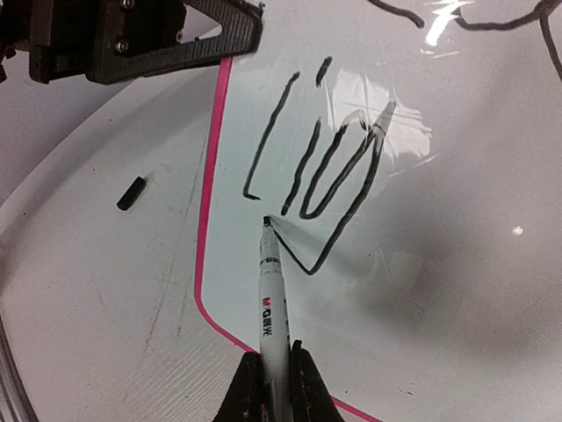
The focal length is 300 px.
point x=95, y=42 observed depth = 11 centimetres
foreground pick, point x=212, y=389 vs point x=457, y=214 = point x=457, y=214
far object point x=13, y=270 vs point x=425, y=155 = point x=13, y=270
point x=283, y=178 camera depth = 13 centimetres
